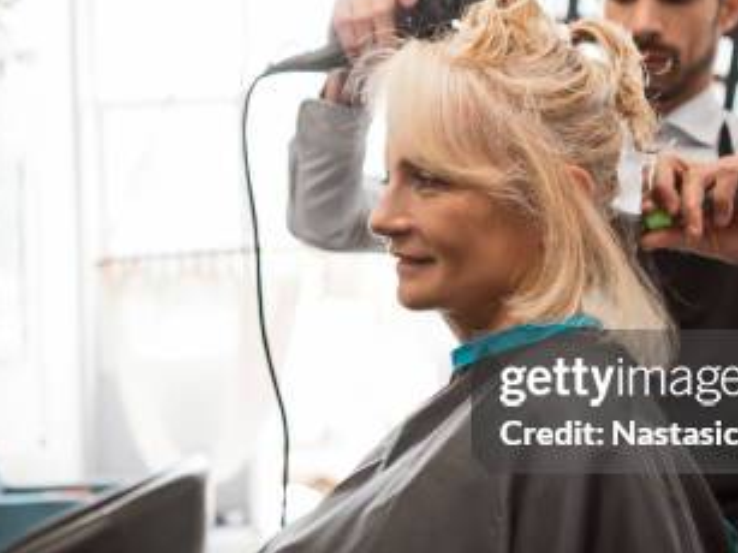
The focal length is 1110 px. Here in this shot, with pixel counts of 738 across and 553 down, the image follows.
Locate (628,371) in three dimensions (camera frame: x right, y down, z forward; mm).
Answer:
(255, 93, 1106)

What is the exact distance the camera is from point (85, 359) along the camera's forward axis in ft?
17.7

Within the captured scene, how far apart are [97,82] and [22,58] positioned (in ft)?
4.80

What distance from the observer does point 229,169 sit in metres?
5.18

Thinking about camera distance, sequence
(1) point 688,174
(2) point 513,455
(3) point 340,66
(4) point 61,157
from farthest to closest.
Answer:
(4) point 61,157
(3) point 340,66
(1) point 688,174
(2) point 513,455

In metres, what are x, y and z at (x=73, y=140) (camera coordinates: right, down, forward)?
(-1.43, -0.66, 5.32)

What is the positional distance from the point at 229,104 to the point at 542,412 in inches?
173

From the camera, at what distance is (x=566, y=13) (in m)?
2.55

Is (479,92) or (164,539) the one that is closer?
(479,92)

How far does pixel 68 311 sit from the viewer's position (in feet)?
16.6

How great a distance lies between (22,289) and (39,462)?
742mm

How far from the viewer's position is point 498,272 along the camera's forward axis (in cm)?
119

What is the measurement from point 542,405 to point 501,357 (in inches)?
4.1

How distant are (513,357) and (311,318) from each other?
118 inches

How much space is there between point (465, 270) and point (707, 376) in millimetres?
400

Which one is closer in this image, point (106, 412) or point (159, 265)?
point (159, 265)

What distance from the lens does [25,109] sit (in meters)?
4.22

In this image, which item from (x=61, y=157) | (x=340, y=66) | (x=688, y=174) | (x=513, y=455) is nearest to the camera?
(x=513, y=455)

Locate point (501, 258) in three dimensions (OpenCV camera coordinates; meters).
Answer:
(0.14, -0.02, 1.18)

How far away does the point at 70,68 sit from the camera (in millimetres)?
5322

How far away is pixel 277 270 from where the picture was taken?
394cm

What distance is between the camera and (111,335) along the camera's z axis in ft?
14.7
